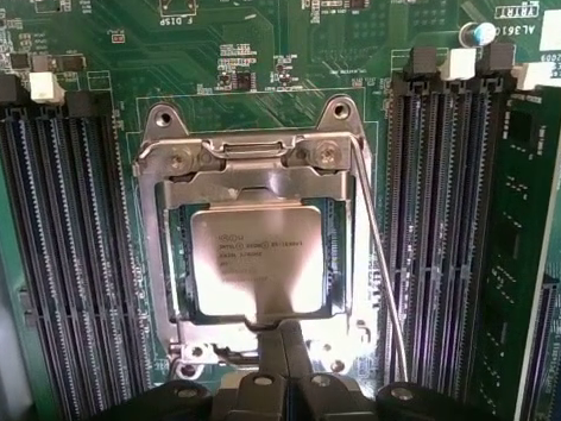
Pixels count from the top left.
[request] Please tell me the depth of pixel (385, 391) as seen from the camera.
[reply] 103 mm
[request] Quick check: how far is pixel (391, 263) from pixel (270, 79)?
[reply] 74 mm
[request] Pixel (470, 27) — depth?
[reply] 142 mm
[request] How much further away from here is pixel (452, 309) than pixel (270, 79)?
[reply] 26 mm
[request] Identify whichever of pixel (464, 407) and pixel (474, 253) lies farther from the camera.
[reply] pixel (474, 253)
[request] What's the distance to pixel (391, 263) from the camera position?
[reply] 164 mm
